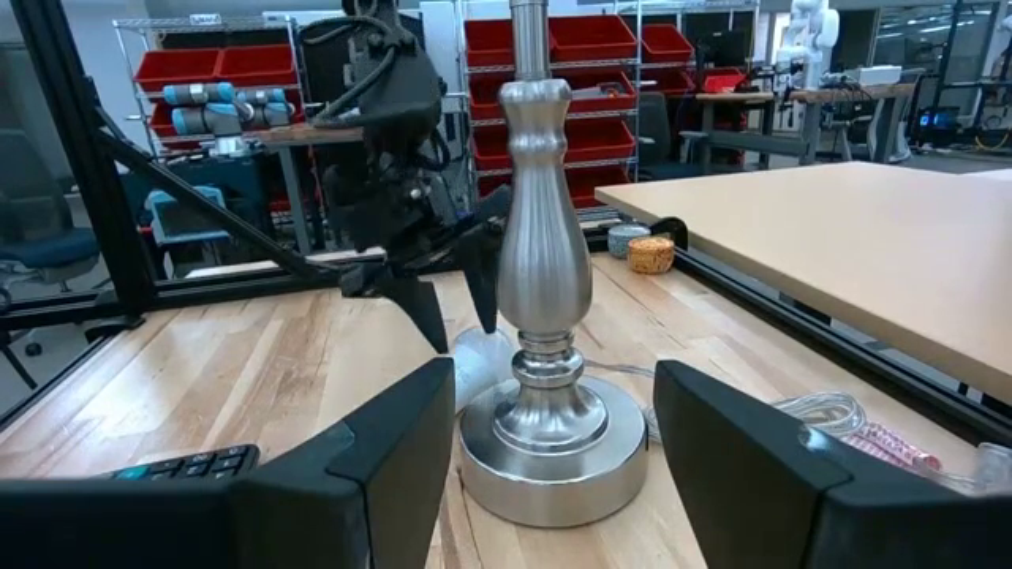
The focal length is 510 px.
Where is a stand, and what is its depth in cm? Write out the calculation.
Position in the image: (538, 318)
Edges: (553, 79), (553, 525)
Size in pixels = 525 − 79 = 446 px
Actual size ≈ 25.6 cm
Depth = focal length × actual size / size in pixels = 510 × 25.6 / 446 = 29.3 cm
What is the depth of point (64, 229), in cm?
285.5
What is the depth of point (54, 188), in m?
2.816
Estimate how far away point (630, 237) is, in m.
0.737
